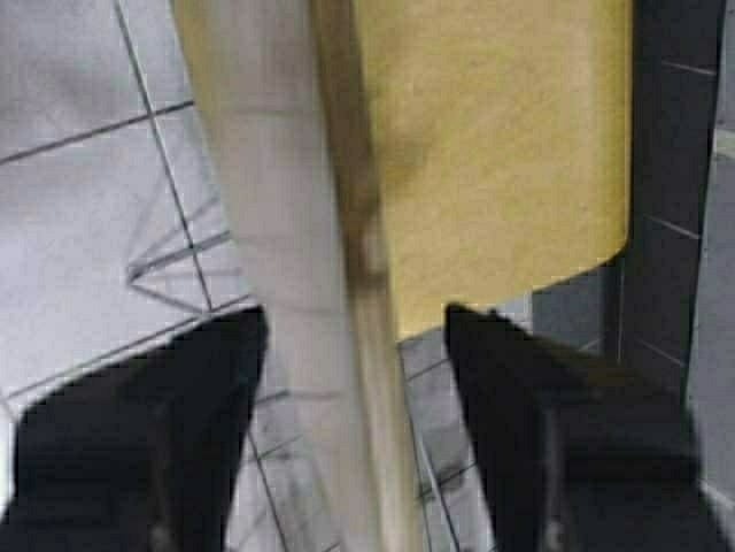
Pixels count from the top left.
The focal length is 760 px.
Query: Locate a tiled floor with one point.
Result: <93, 229>
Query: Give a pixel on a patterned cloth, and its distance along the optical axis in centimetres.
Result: Can't see any patterned cloth
